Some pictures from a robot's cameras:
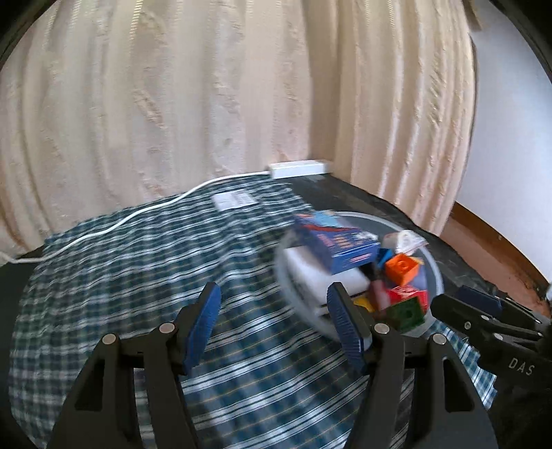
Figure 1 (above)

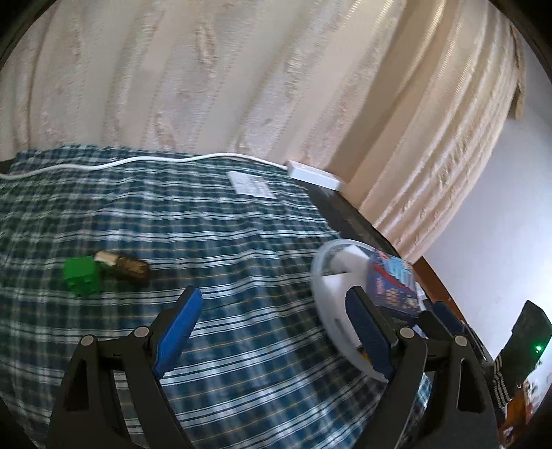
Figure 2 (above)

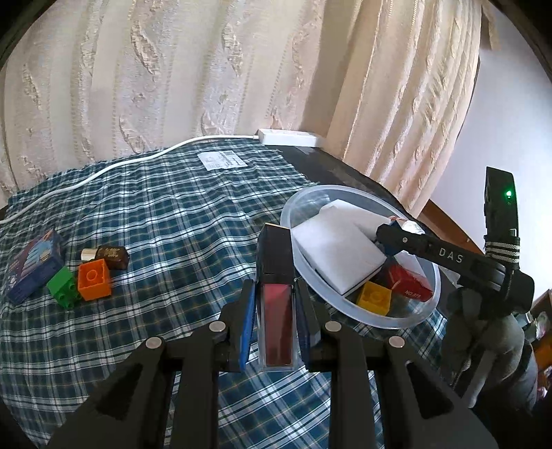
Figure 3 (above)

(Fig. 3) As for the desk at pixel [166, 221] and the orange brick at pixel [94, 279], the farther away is the desk.
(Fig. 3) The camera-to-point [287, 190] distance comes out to thirty-four centimetres.
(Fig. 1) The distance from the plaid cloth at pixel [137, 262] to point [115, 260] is five centimetres.
